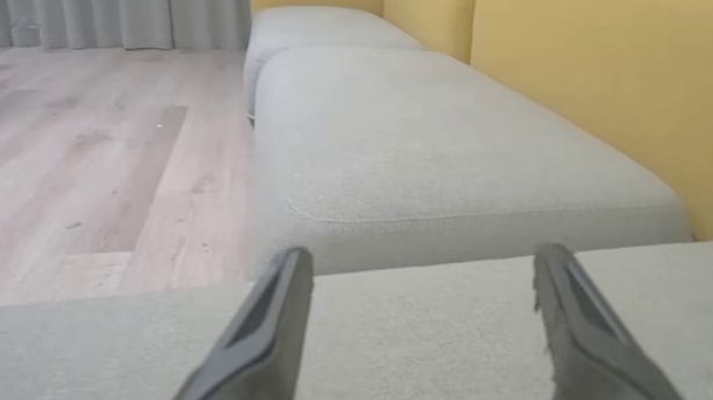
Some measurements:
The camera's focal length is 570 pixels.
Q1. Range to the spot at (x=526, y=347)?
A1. 352 mm.

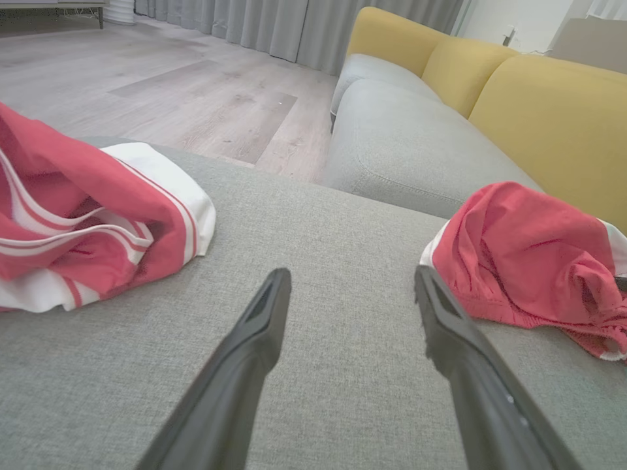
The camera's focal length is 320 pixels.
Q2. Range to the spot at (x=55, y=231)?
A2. 183 mm.

